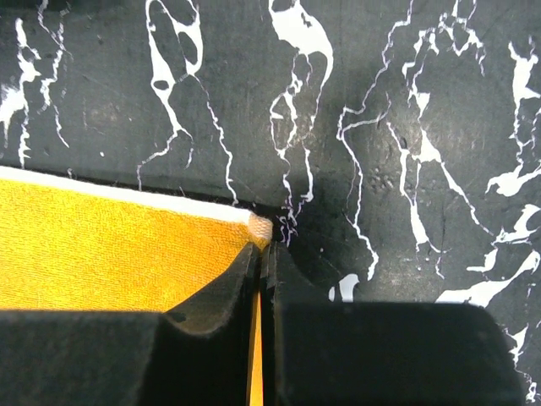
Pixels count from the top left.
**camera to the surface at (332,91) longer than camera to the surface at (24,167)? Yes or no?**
No

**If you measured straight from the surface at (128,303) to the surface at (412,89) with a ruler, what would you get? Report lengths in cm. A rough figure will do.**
16 cm

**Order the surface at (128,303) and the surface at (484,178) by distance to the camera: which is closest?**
The surface at (484,178)

